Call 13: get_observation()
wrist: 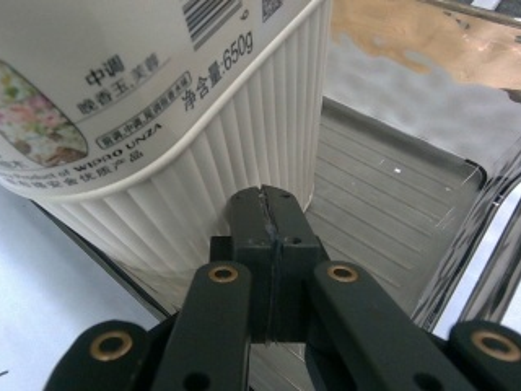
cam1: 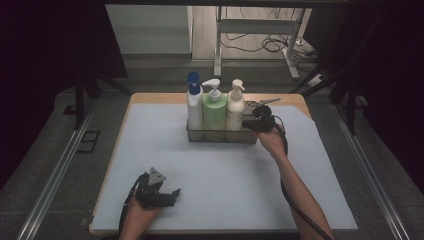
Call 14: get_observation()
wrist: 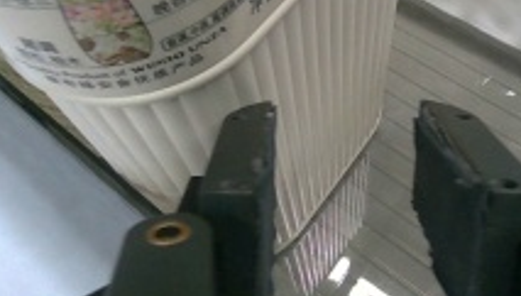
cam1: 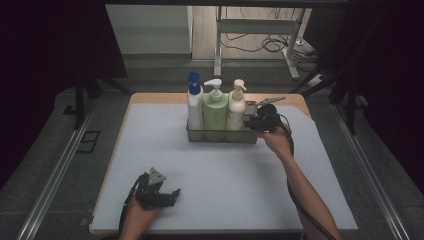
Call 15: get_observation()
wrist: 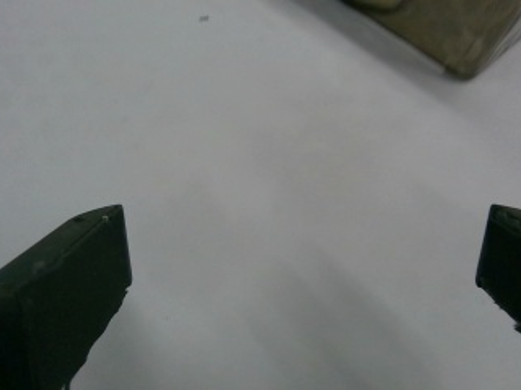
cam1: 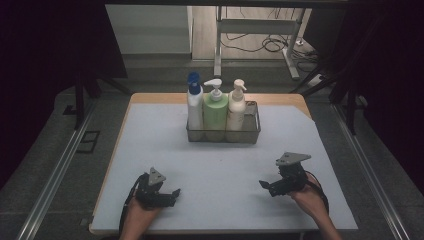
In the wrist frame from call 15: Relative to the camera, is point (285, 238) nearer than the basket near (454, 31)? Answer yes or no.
yes

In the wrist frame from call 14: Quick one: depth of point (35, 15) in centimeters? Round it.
The depth at point (35, 15) is 7 cm.

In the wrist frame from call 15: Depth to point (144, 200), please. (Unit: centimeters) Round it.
Point (144, 200) is at a depth of 16 cm.

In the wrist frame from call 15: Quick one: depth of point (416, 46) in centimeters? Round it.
Along the camera's viewing axis, point (416, 46) is 19 cm out.

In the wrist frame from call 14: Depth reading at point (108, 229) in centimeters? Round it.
The estimated depth of point (108, 229) from the camera is 21 cm.

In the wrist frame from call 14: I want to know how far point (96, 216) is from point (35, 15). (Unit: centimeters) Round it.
Point (35, 15) lies at a distance from point (96, 216) of about 15 cm.

